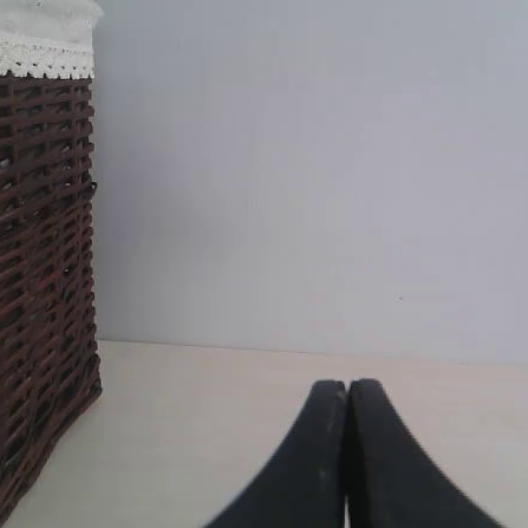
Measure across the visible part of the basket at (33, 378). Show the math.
Real span ~ 29.5 cm
Opposite edges: (33, 78), (33, 481)
Span in pixels = 481 - 78 = 403 px
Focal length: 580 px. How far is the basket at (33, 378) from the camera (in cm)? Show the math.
Depth = focal length * real span / span in pixels = 580 * 29.5 / 403 = 42.5 cm
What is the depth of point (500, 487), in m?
0.484
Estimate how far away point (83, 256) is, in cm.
51.9
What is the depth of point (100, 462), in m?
0.477
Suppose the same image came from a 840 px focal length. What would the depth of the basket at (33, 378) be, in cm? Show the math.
Depth = focal length * real span / span in pixels = 840 * 29.5 / 403 = 61.5 cm
